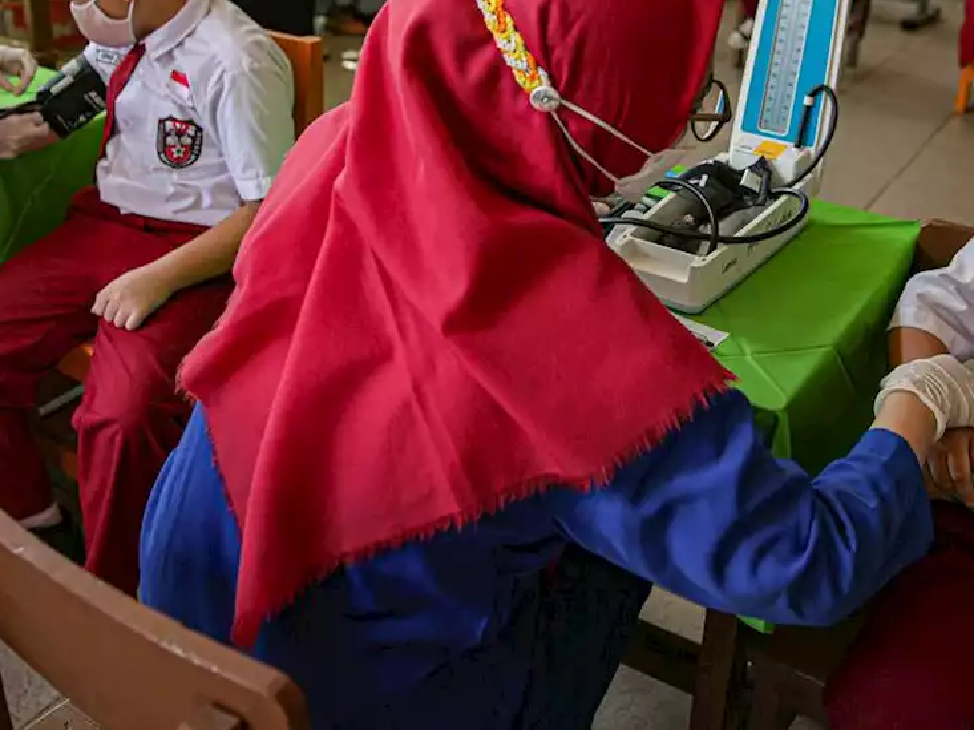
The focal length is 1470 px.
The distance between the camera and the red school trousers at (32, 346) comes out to 2.06 meters.
